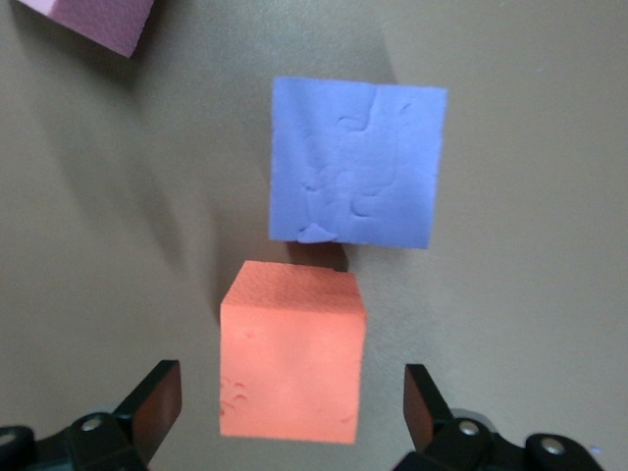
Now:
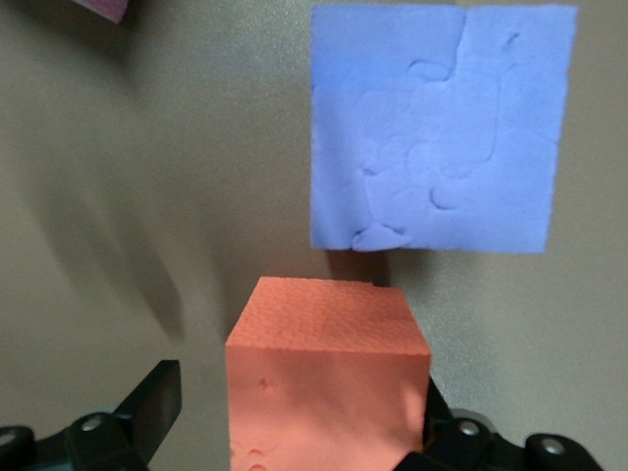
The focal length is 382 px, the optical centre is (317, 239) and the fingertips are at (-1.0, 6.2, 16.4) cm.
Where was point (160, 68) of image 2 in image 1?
[161, 93]
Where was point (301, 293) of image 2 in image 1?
[277, 274]
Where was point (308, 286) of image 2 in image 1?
[282, 268]
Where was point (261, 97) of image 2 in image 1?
[240, 121]
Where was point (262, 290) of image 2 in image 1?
[247, 270]
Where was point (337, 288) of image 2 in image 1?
[304, 271]
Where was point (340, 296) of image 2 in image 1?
[307, 277]
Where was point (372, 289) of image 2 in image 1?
[332, 273]
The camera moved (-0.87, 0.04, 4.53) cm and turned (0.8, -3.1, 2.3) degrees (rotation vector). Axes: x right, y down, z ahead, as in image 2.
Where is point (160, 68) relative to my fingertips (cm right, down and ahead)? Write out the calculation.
Same point in image 1: (161, 93)
Lens distortion: small
With the camera's turn undone = (161, 93) rotated by (-0.8, 3.1, -2.3) degrees = (180, 108)
Shift in y = 108 - 68 = 40 px
Pixels from centre = 108 - 239 = -131 px
Depth = (focal length · move down - pixels from centre · move ahead) / shift = (382 · 0.04 - (-131) · 4.53) / 40 = (15.28 - (-593.43)) / 40 = 608.71 / 40 = 15.2 cm
Right of the camera = (x - centre x) · depth / focal length = (160 - 317) · 15.2 / 382 = -6.2 cm
Down from the camera = (y - centre y) · depth / focal length = (68 - 239) · 15.2 / 382 = -6.8 cm
From the fingertips = (right, down, depth) - fingertips = (-6.2, -6.8, 15.2) - (-1.0, 6.2, 16.4) = (-5.2, -13.0, -1.2) cm
Is that point where the fingertips would close? no
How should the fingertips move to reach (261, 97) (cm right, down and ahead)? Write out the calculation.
Same point in image 1: (240, 121)
Lens distortion: small
With the camera's turn undone = (240, 121) rotated by (-0.8, 3.1, -2.3) degrees = (257, 131)
Shift in y = 131 - 97 = 34 px
Pixels from centre = 131 - 239 = -108 px
Depth = (focal length · move down - pixels from centre · move ahead) / shift = (382 · 0.04 - (-108) · 4.53) / 34 = (15.28 - (-489.24)) / 34 = 504.52 / 34 = 14.8 cm
Right of the camera = (x - centre x) · depth / focal length = (261 - 317) · 14.8 / 382 = -2.2 cm
Down from the camera = (y - centre y) · depth / focal length = (97 - 239) · 14.8 / 382 = -5.5 cm
From the fingertips = (right, down, depth) - fingertips = (-2.2, -5.5, 14.8) - (-1.0, 6.2, 16.4) = (-1.2, -11.7, -1.6) cm
Is that point where the fingertips would close? no
